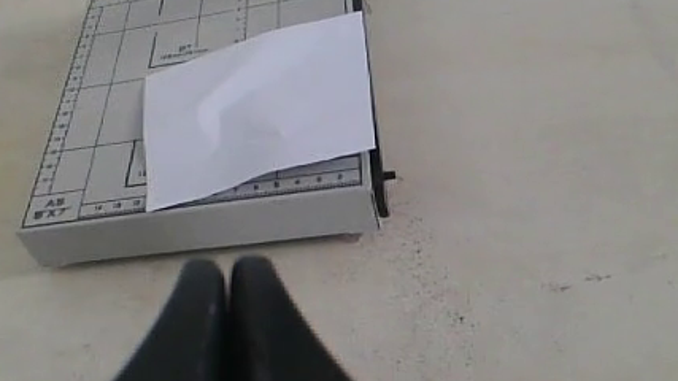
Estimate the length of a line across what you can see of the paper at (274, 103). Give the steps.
Physical size: about 12.0 cm
Endpoints: (145, 141), (367, 76)
Apparent size = sqrt((367 - 145)^2 + (141 - 76)^2) = 231 px
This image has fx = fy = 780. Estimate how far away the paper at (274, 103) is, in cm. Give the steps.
Depth = focal length * physical size / apparent size = 780 * 12.0 / 231 = 40.5 cm
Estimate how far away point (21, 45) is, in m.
0.585
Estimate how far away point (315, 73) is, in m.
0.410
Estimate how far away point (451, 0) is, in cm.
49.0
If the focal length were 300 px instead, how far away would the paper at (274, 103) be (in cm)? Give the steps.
Depth = focal length * physical size / apparent size = 300 * 12.0 / 231 = 15.6 cm
